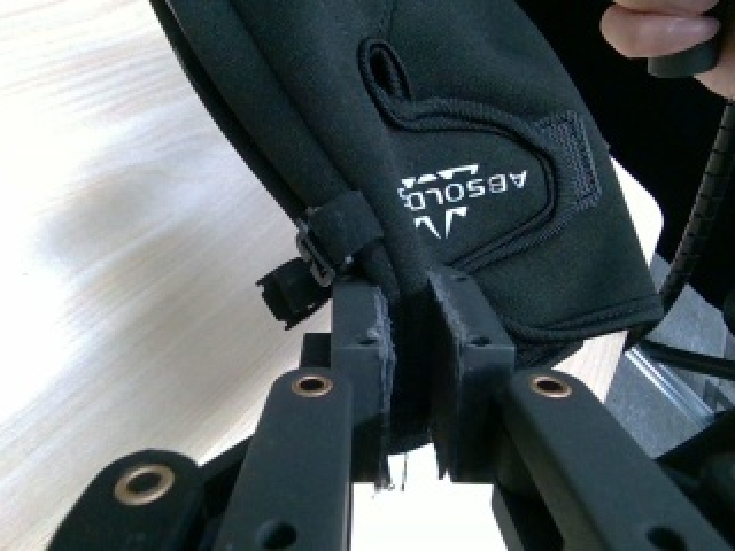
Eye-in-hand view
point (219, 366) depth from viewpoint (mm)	197
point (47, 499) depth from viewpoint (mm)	153
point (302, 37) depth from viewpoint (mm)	92
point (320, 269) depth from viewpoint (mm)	100
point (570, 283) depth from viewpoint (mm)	139
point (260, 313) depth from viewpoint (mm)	215
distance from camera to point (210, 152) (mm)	242
